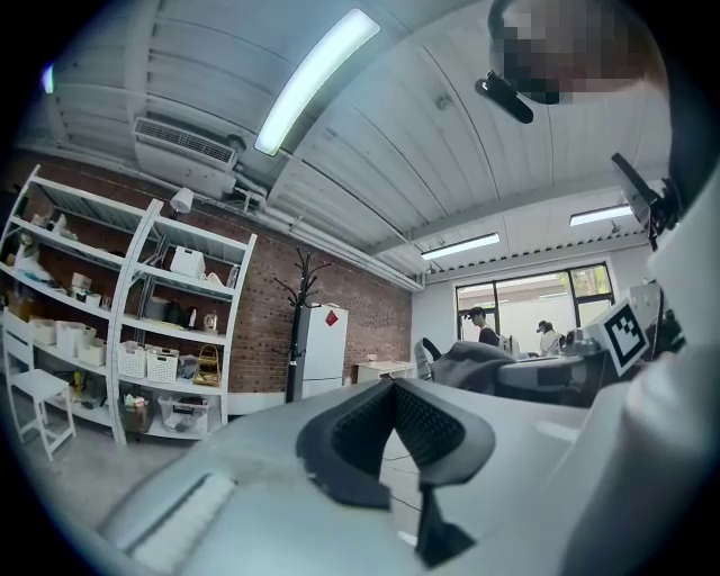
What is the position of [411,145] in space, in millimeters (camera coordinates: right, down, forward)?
(434, -1292, 1226)

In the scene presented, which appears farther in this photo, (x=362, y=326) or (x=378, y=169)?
(x=362, y=326)

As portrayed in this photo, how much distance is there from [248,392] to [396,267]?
137.00 inches

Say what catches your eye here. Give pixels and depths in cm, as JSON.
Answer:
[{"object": "rack", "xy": [303, 295], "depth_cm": 104.9}]

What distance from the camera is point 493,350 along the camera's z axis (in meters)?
0.182

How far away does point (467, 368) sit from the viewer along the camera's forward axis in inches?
7.28

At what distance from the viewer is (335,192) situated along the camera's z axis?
1902 millimetres

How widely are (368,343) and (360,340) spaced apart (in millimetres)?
205

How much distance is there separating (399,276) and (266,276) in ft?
7.662

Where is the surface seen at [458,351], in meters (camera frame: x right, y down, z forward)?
(0.134, 0.088, 0.213)

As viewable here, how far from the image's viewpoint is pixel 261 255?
1966 mm

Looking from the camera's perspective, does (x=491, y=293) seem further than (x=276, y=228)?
Yes

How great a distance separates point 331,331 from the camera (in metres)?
1.862

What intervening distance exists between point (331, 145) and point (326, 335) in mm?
1936

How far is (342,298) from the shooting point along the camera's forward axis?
2749 mm

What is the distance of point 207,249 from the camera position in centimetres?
132.2

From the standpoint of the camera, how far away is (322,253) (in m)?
2.618

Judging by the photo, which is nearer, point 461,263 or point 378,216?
point 378,216
